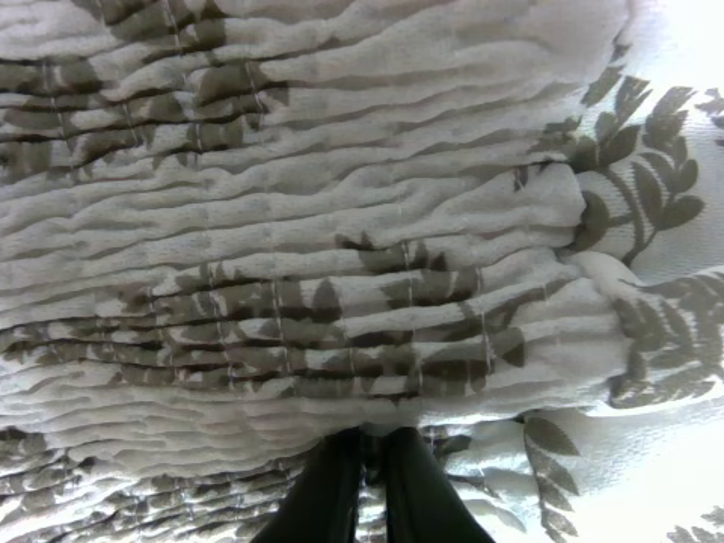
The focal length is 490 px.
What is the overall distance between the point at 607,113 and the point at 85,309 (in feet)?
0.288

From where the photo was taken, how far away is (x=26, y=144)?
7.3cm

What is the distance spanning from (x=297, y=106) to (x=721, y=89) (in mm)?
64

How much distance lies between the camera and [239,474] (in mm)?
89

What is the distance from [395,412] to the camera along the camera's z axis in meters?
0.083

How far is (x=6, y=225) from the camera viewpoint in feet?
0.246

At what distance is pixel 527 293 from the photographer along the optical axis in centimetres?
7.9

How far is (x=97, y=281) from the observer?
0.253ft

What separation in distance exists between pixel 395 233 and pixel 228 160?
2.7cm

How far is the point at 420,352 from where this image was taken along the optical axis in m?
0.080

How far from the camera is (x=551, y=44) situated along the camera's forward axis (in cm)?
6.9

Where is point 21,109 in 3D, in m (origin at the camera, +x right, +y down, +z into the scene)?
(-0.050, -0.024, 0.072)

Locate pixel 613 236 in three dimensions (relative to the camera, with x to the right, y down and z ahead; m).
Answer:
(0.041, -0.006, 0.080)

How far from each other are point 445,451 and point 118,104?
0.078m

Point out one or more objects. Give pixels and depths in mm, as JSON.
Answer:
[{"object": "ruched cloth", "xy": [254, 227], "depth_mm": 76}]
